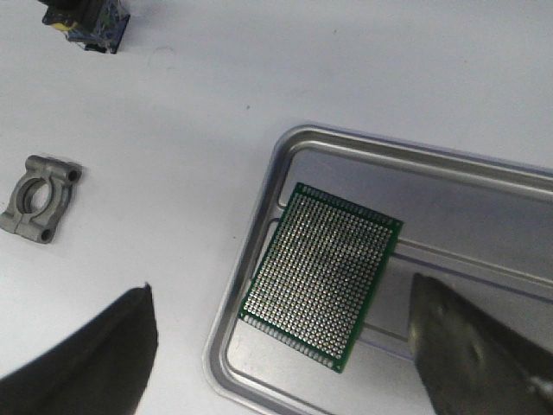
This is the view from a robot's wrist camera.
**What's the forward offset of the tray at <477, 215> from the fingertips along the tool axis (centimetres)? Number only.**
9.5

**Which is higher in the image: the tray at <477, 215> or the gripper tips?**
the tray at <477, 215>

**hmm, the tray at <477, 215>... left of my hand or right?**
right

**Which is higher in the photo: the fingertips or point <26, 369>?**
the fingertips

